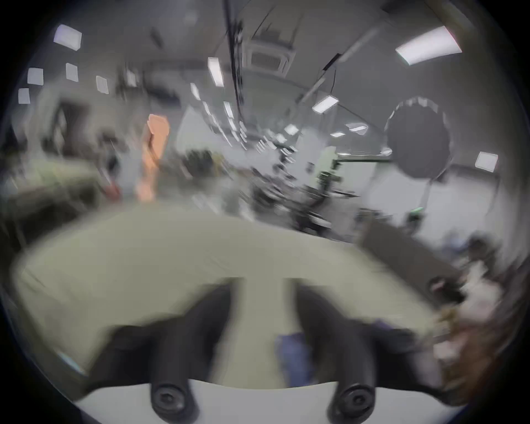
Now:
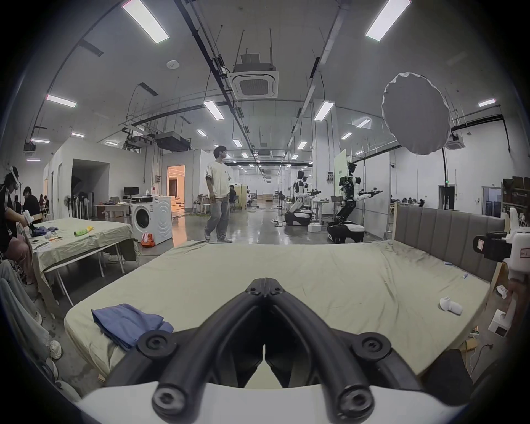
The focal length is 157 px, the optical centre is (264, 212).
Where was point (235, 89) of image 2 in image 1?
[245, 59]
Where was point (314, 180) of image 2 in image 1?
[293, 166]
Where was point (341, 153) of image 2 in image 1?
[328, 149]
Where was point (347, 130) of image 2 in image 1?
[340, 130]
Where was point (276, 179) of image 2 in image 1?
[255, 154]
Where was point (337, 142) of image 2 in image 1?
[327, 137]
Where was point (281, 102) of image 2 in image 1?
[285, 83]
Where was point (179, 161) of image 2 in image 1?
[165, 117]
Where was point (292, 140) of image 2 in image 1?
[282, 122]
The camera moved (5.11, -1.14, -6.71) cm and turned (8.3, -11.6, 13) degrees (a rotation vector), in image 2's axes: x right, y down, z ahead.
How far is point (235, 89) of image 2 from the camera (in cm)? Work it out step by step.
Match in image 1: (245, 59)
Lens distortion: too large to triangulate
Depth ≈ 278.9 cm
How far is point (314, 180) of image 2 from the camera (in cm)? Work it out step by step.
Match in image 1: (293, 166)
Lens distortion: small
With the camera's turn undone = (293, 166) rotated by (-8.3, 11.6, -13) degrees = (317, 179)
Shift in x = 317 − 314 = 3 px, too small to triangulate
Depth ≈ 636.7 cm
